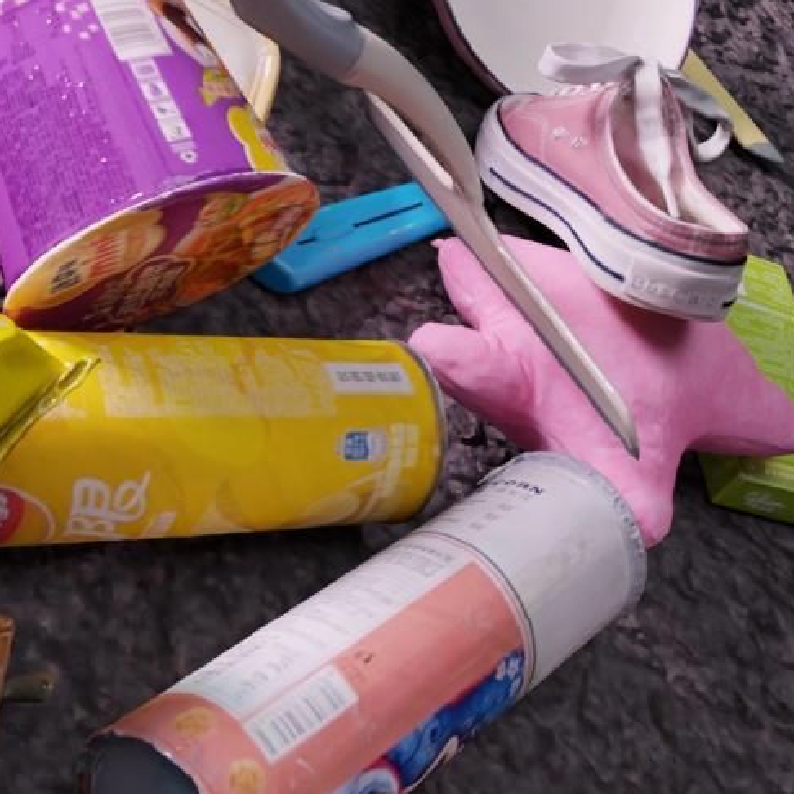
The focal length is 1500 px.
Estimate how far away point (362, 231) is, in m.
0.671
